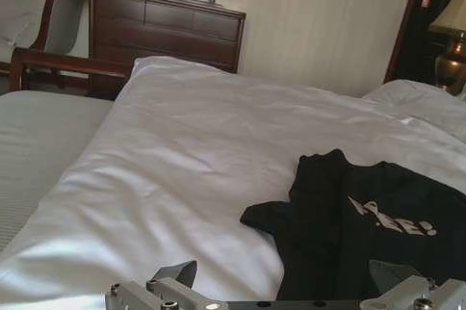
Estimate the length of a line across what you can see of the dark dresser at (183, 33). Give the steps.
Real size ≈ 114.8 cm
Opposite edges: (89, 20), (241, 42)
Apparent size = √((241 - 89)² + (42 - 20)²) = 154 px
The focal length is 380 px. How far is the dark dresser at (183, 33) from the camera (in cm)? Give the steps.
Distance = focal length · real size / apparent size = 380 · 114.8 / 154 = 283.3 cm
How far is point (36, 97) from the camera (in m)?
1.419
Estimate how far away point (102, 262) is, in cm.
38.7
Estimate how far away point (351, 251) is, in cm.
48.7
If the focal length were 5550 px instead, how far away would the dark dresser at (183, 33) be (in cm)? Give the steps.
Distance = focal length · real size / apparent size = 5550 · 114.8 / 154 = 4137.3 cm
